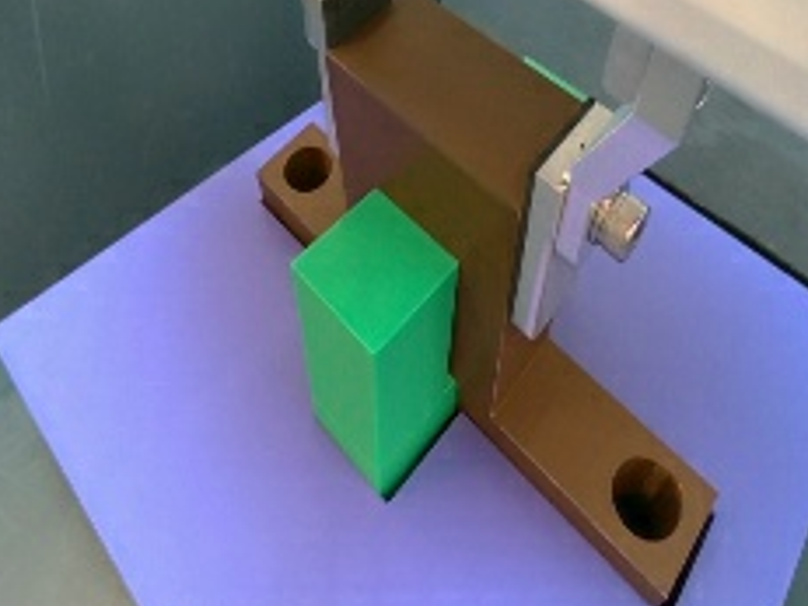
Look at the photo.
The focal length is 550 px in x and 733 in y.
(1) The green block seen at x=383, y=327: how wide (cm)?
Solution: 3.9
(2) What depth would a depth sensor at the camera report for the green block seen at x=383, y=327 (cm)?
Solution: 12.9
